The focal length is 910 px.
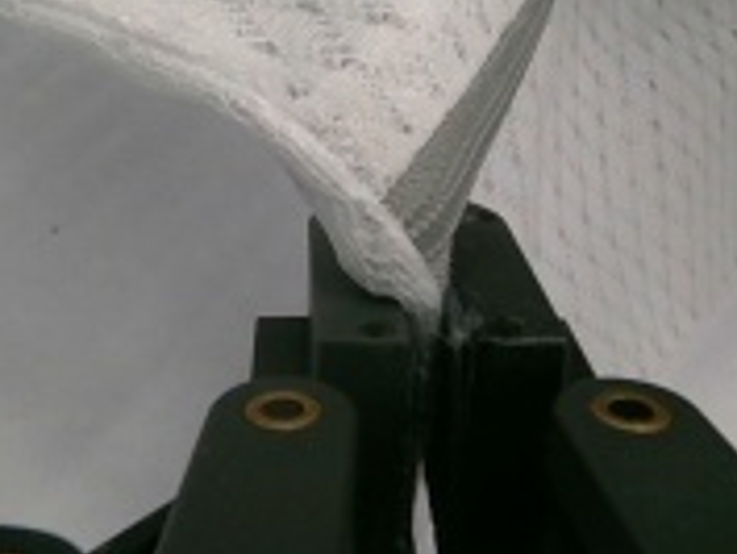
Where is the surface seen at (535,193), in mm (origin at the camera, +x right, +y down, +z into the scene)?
(30, -15, 169)

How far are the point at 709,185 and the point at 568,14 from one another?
45mm

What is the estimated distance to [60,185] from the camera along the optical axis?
130mm

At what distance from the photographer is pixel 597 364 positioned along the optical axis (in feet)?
0.54

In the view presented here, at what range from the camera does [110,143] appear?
0.14 m

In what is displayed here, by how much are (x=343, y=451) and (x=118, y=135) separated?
8.3 cm

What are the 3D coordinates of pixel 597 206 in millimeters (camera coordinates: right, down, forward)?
(43, -14, 174)

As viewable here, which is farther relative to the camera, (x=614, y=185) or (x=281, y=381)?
(x=614, y=185)

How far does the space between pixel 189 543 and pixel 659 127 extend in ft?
0.51

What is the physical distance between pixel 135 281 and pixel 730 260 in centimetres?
12.1

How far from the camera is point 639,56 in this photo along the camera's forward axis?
19.1 centimetres

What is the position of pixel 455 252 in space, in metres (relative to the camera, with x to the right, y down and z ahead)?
(0.009, -0.003, 0.095)

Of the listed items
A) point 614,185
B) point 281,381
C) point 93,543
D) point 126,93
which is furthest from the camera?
point 614,185

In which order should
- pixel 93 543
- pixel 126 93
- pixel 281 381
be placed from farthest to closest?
pixel 126 93, pixel 93 543, pixel 281 381

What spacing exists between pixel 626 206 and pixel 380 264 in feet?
0.33

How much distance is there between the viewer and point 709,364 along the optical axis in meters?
0.18

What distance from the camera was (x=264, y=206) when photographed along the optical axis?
0.14 meters

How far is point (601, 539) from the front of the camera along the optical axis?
0.216ft

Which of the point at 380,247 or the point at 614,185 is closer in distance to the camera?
the point at 380,247

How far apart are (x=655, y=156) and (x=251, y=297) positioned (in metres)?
0.09

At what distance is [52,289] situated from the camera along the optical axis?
126mm

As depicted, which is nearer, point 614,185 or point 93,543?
point 93,543

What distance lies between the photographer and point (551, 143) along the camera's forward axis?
0.17 meters
